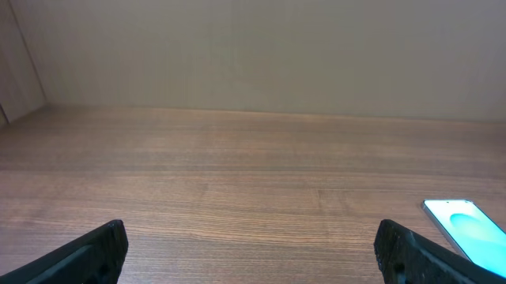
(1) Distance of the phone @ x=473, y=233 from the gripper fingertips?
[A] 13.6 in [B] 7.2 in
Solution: A
